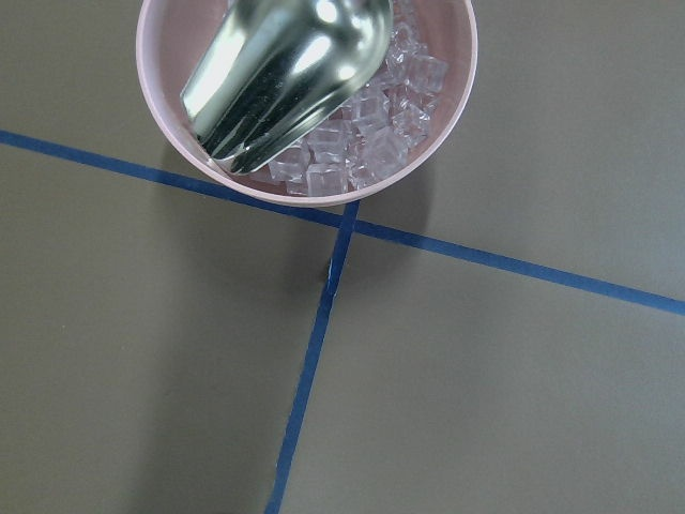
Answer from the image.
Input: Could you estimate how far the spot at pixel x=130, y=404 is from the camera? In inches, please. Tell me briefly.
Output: Its depth is about 13.8 inches.
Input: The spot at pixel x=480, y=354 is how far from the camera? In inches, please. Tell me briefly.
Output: 14.2 inches or so.
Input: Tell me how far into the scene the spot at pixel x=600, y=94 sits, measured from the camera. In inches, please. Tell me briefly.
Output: It's about 15.4 inches away.
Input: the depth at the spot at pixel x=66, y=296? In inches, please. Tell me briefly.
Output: It's 14.2 inches away.
